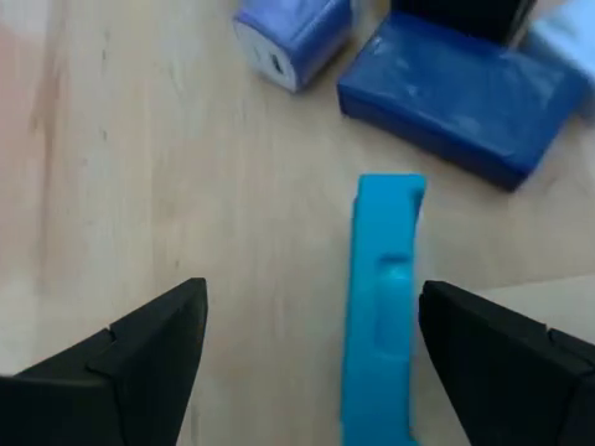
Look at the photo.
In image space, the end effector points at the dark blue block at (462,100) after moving up.
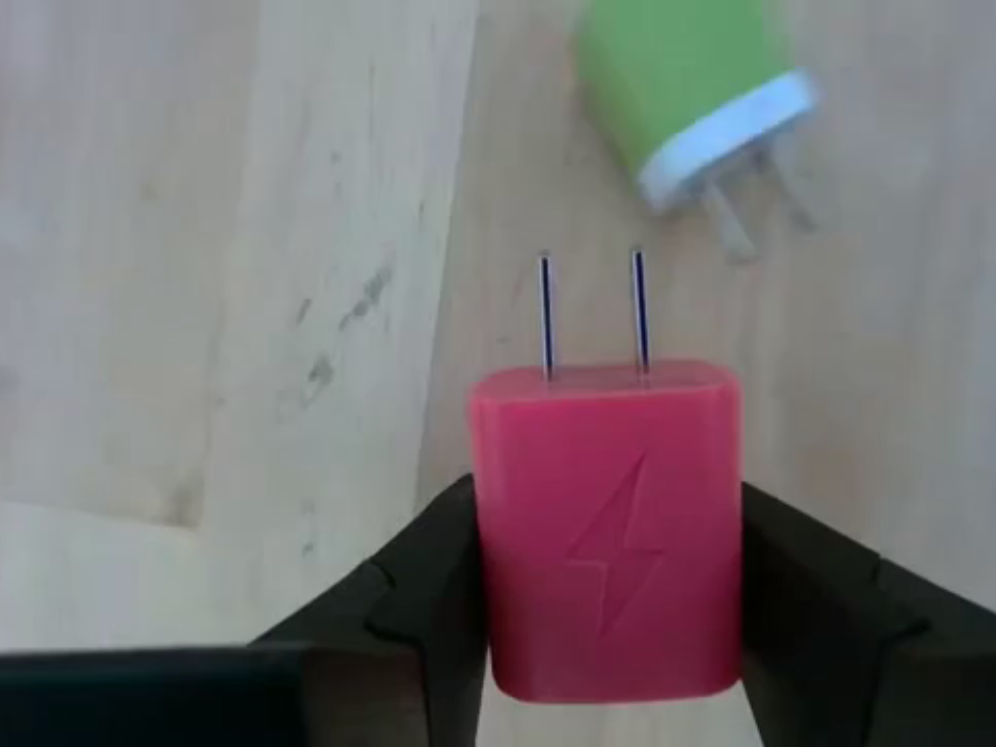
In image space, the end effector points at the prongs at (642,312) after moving up.
